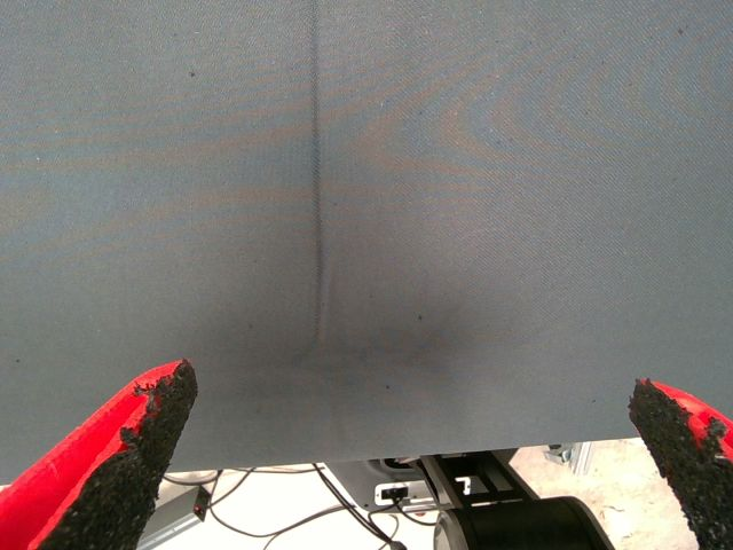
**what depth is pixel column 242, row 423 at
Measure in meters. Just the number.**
0.205

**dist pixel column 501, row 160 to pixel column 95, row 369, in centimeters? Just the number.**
19.0

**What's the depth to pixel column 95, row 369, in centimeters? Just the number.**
18.7

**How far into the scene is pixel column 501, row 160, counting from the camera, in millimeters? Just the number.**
180

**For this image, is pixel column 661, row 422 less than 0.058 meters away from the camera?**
no

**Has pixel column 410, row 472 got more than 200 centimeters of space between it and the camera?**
no

